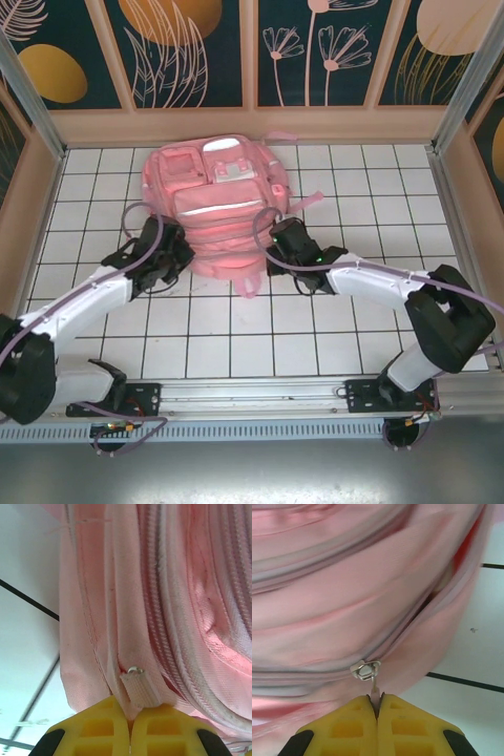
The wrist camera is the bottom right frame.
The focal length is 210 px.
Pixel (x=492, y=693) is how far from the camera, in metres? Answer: The z-distance from the camera to pixel (x=492, y=693) is 0.153 m.
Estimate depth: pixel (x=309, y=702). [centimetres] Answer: From the viewpoint of this photo, pixel (x=309, y=702) is 14.9 cm away.
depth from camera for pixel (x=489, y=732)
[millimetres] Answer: The estimated depth of pixel (x=489, y=732) from the camera is 147 mm.
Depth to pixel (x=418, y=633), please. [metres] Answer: From the viewpoint of this photo, pixel (x=418, y=633) is 0.150 m away.
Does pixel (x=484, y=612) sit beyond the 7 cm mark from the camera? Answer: yes
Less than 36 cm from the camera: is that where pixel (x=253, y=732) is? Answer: yes
